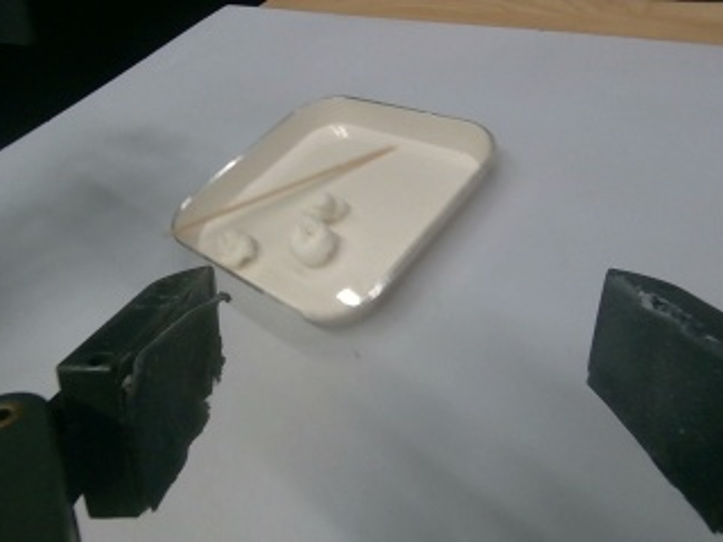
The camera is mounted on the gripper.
| the tray located at (443, 127) ↔ the point at (211, 421) distance (cm) | 20 |
| measured depth of the tray located at (443, 127) (cm) | 29 |
| range to the point at (211, 421) (cm) | 21 |
| the point at (380, 504) z-depth (cm) | 17 |
| the point at (518, 84) distance to camera (cm) | 32 |
| depth to the point at (274, 290) (cm) | 25 |
